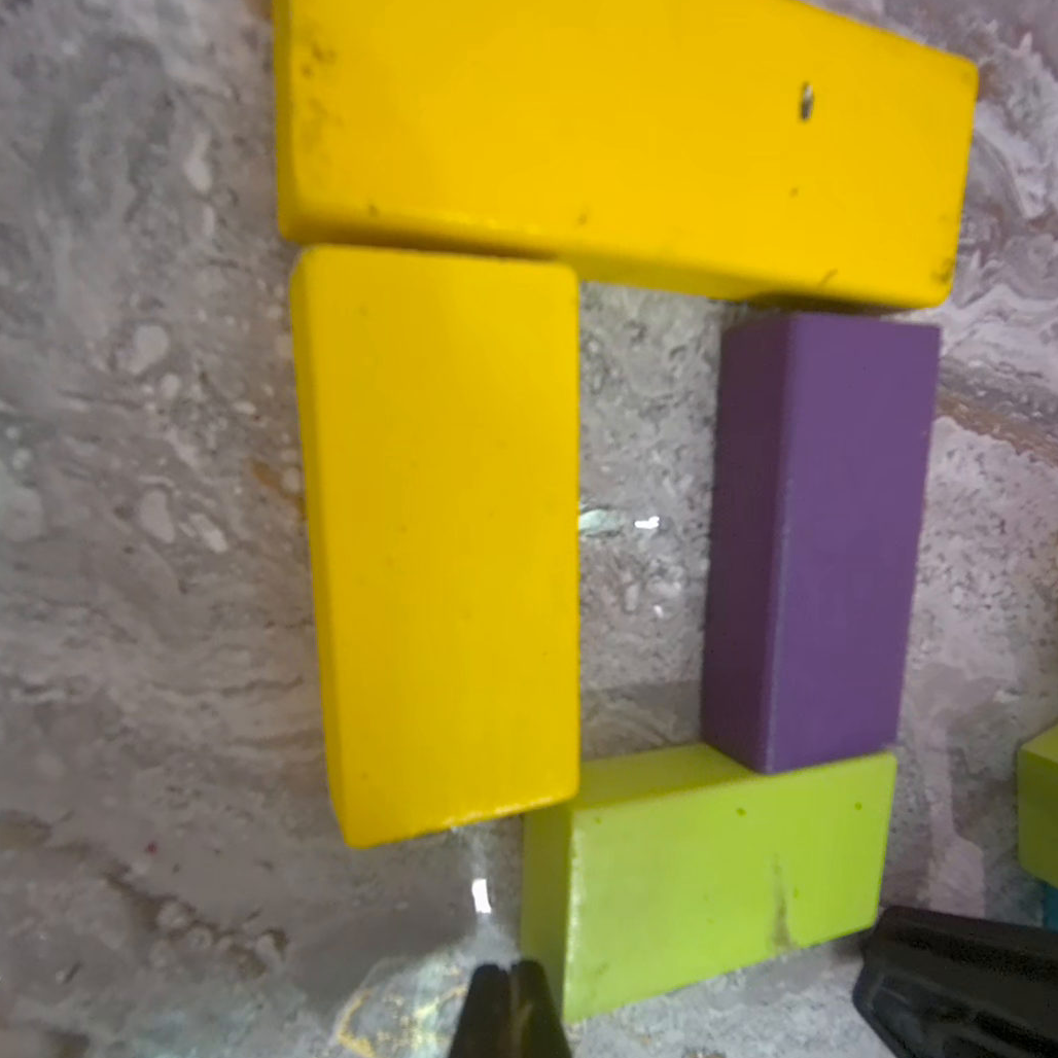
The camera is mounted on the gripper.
> For my lab report, what is the width of the short yellow block at (x=437, y=344)?
About 30 mm.
> I'd like the real length of the purple block at (x=829, y=383), please.
close to 60 mm
> Please compute the straight-line distance between the lime green block at (x=698, y=867) and the long yellow block at (x=726, y=146).
It comes to 87 mm.
